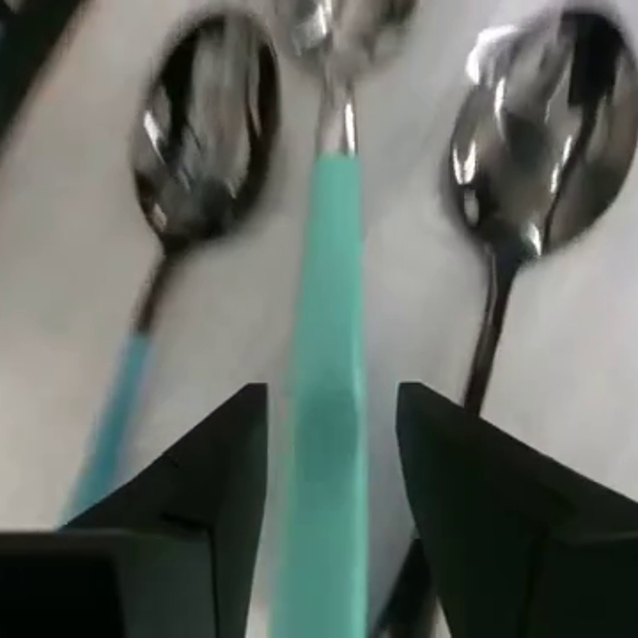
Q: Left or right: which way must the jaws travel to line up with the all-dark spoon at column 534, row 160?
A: Right, that's it.
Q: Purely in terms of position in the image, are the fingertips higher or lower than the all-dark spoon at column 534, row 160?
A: The fingertips are lower in the image.
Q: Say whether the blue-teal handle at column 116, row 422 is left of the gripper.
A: yes
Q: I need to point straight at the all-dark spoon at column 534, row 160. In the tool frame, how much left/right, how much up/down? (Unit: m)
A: Go 0.04 m to the right and 0.04 m up.
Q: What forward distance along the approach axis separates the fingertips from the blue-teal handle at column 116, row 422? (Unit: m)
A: Something like 0.01 m.
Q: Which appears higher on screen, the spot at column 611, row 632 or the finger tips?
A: In the shot, the finger tips appear higher than the spot at column 611, row 632.
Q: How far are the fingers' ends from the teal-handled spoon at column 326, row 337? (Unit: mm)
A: About 18 mm from the teal-handled spoon at column 326, row 337.
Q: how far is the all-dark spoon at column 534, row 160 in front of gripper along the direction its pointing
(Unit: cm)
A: Roughly 3 cm ahead of the tips.
